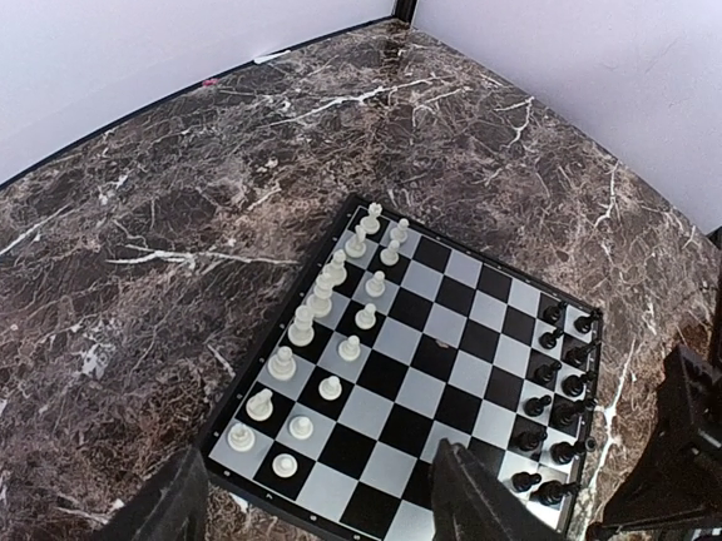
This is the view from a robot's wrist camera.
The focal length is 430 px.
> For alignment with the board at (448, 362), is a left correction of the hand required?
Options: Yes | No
No
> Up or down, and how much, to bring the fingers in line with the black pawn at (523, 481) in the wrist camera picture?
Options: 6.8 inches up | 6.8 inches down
6.8 inches down
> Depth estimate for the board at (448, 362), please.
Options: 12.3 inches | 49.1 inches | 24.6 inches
12.3 inches
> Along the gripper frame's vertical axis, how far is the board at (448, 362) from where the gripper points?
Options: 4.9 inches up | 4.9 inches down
4.9 inches down
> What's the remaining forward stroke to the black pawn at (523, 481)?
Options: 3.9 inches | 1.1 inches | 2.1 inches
3.9 inches
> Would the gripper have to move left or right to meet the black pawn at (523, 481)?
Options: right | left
right
